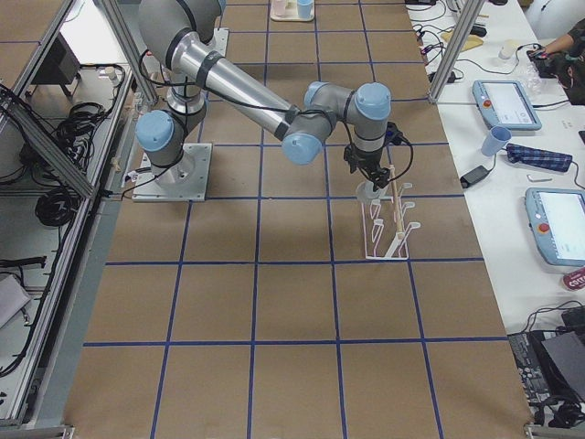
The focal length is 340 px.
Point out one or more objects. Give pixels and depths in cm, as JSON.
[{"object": "aluminium frame post", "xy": [466, 21], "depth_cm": 111.2}, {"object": "folded blue plaid umbrella", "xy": [530, 155], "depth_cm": 130.9}, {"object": "red round tin", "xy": [573, 281], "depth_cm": 104.9}, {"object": "black laptop", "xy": [562, 352], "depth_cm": 88.1}]
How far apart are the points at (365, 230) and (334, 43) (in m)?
1.008
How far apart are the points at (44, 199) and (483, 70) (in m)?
2.432
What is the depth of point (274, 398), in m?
0.874
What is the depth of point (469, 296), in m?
1.000
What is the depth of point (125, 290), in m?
1.016
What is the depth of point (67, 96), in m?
2.343
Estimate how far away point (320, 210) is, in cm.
115.0
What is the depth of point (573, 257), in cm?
110.9
